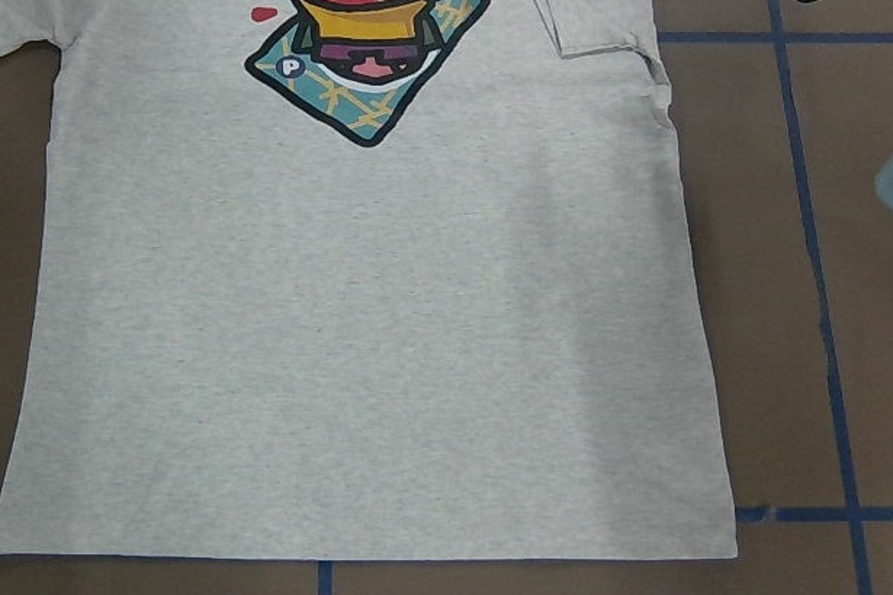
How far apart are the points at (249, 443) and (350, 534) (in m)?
0.101
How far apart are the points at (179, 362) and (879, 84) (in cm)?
64.5
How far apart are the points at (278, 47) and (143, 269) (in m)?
0.226
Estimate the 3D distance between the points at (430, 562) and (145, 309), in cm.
29.0
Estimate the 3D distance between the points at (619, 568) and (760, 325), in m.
0.223
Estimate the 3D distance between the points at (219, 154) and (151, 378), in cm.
19.1
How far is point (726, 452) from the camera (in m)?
0.778
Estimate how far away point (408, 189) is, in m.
0.850
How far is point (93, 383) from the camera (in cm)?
78.9
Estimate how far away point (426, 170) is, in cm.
85.4
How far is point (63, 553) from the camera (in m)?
0.742
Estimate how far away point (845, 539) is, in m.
0.758
